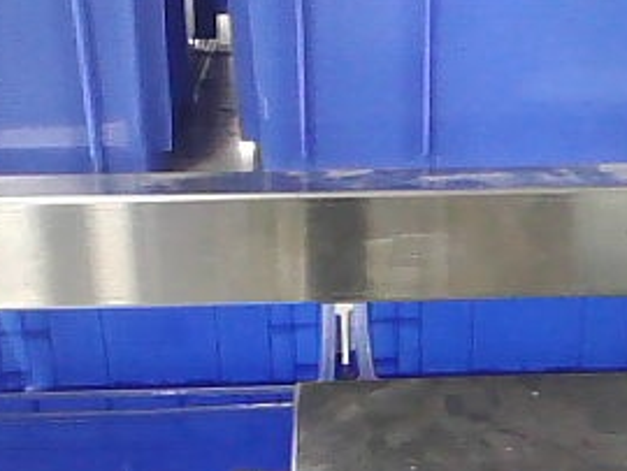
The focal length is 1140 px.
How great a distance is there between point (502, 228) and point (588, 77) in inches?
4.14

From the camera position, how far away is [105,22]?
1.956 feet

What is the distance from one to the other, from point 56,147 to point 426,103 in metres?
0.197

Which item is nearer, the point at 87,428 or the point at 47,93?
the point at 47,93

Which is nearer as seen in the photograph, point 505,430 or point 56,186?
point 505,430

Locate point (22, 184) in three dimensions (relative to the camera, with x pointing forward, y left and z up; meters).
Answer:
(0.595, 0.149, 0.026)

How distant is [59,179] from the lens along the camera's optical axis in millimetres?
606

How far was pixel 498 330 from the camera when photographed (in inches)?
52.15

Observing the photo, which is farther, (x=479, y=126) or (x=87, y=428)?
(x=87, y=428)

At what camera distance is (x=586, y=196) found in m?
0.563

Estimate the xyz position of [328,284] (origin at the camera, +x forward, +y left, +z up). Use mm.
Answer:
(581, -8, -25)

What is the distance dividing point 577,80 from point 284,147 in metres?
0.160

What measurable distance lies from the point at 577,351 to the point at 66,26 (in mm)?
889

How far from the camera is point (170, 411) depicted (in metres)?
1.078

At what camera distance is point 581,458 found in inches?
20.53

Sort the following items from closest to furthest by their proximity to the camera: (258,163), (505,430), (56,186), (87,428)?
(505,430), (56,186), (258,163), (87,428)

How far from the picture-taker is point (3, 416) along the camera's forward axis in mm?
1076

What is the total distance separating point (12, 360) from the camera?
1374 mm

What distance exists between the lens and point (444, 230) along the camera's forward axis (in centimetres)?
57.0

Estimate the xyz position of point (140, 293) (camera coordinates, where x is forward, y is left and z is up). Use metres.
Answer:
(0.583, 0.088, -0.030)

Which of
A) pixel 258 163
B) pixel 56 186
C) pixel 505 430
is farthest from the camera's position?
pixel 258 163

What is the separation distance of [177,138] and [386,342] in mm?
693

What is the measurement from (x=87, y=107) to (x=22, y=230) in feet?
0.255
